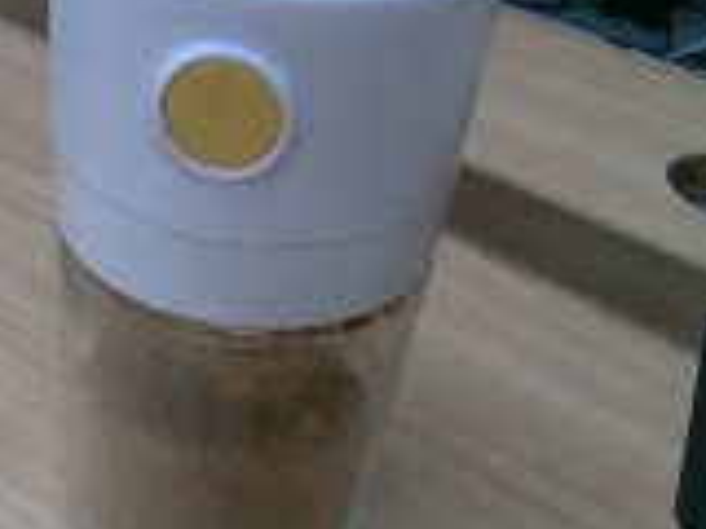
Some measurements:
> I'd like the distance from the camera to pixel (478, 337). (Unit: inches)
Close to 9.8 in.
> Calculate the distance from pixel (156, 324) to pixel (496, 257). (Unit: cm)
roughly 16.3 cm
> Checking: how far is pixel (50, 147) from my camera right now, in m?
It's about 0.285 m away.
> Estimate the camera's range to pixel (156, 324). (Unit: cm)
13.2 cm or so.
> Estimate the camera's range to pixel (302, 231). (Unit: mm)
Somewhere near 124 mm.
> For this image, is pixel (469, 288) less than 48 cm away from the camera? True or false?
True
